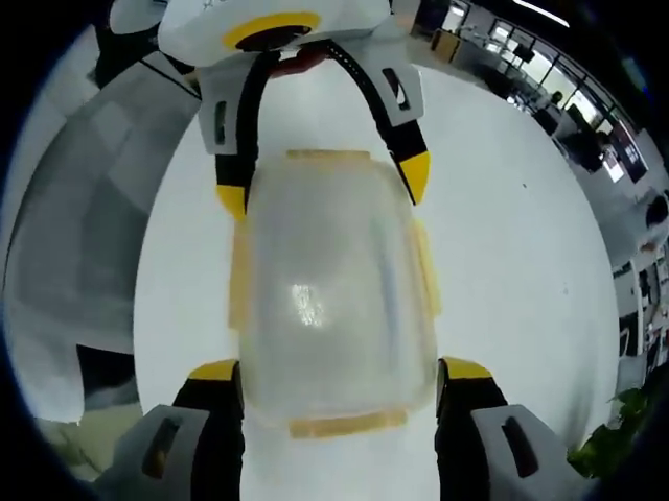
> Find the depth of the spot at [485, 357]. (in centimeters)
It's roughly 17.8 cm from the lens.
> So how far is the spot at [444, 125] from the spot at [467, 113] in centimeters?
Just about 14.5 cm.
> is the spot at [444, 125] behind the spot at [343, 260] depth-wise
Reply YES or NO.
YES
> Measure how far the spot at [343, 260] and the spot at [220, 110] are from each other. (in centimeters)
The distance is about 13.3 cm.
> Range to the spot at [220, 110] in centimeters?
Its depth is about 9.6 cm.
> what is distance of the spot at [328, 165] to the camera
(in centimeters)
Roughly 18.1 cm from the viewpoint.
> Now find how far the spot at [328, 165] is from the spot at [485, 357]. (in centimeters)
About 24.8 cm, straight-line.
